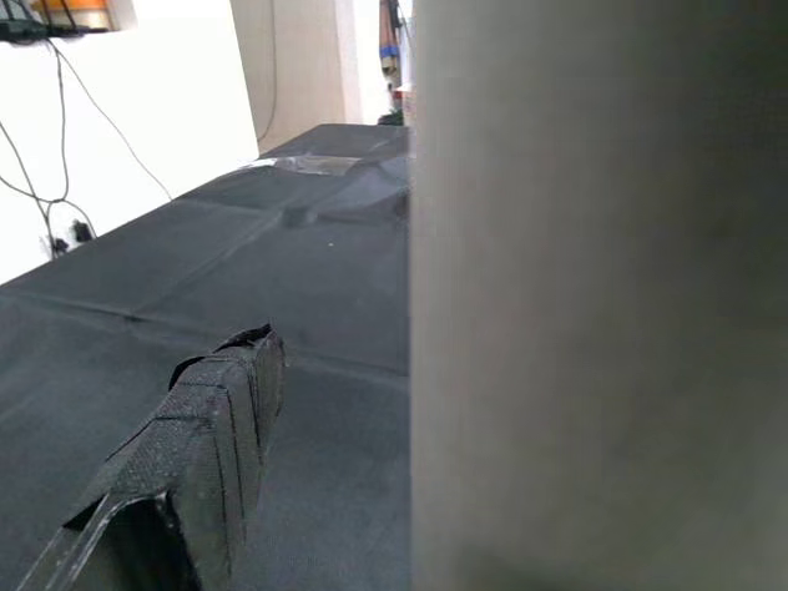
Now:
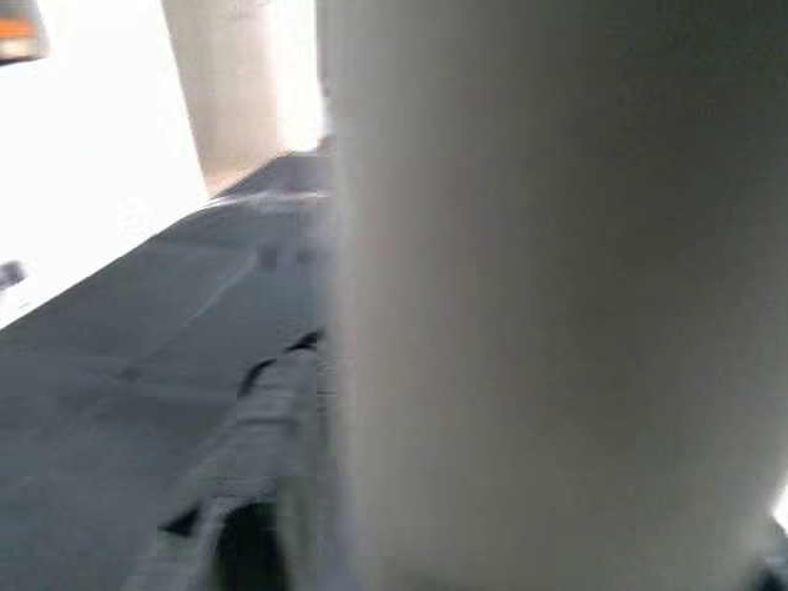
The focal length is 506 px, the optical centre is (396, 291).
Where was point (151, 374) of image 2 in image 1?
[153, 321]
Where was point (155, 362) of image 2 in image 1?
[160, 309]
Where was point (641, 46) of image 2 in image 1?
out of view
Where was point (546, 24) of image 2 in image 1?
out of view
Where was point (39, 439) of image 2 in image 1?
[36, 373]
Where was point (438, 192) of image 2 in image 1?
out of view
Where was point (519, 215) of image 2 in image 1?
out of view
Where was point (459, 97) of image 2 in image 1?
out of view
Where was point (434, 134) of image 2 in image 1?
out of view
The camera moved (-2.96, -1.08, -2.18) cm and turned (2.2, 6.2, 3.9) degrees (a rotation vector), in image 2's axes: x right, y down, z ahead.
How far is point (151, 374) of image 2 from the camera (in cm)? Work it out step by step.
Match in image 1: (153, 321)
Lens distortion: small
Without the rotation = (153, 321) rotated by (-2.2, -6.2, -3.9) degrees = (84, 362)
Parallax in x = 84 − 151 = -67 px
Pixels from centre = 84 − 396 = -312 px
Depth = (focal length × move right − pixels from centre × move ahead) / parallax = (506 × (-2.96) − (-312) × (-2.18)) / (-67) = (-1497.76 − 680.16) / (-67) = -2177.92 / (-67) = 32.5 cm
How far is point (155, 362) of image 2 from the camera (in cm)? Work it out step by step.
Match in image 1: (160, 309)
Lens distortion: small
Without the rotation = (160, 309) rotated by (-2.2, -6.2, -3.9) degrees = (91, 349)
Parallax in x = 91 − 155 = -64 px
Pixels from centre = 91 − 396 = -305 px
Depth = (focal length × move right − pixels from centre × move ahead) / parallax = (506 × (-2.96) − (-305) × (-2.18)) / (-64) = (-1497.76 − 664.9) / (-64) = -2162.66 / (-64) = 33.8 cm
